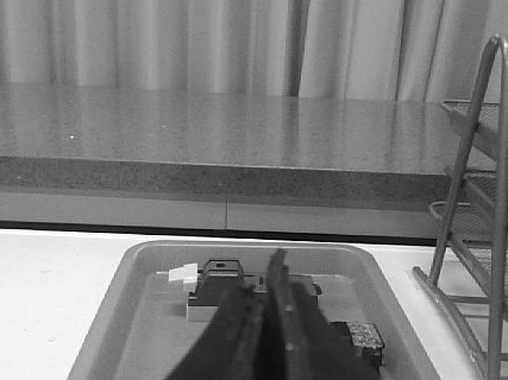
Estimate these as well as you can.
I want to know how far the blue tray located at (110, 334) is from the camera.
1.6 feet

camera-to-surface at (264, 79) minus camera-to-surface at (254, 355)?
4.0 feet

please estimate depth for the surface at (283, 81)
4.2 feet

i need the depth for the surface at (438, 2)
4.0 feet

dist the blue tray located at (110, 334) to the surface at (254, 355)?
1.3 feet

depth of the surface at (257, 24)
4.2 feet

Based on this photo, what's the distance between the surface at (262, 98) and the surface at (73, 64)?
1.4 feet

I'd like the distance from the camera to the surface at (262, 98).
4.1 feet

